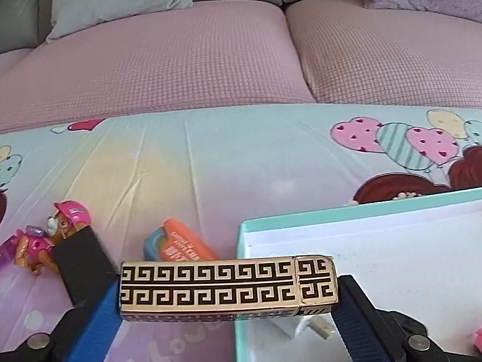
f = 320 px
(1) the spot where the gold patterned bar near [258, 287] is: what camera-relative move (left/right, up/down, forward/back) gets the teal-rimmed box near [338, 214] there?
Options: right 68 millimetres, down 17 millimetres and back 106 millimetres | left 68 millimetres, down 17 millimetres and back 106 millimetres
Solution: left 68 millimetres, down 17 millimetres and back 106 millimetres
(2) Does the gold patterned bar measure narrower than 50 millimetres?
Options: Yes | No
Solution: Yes
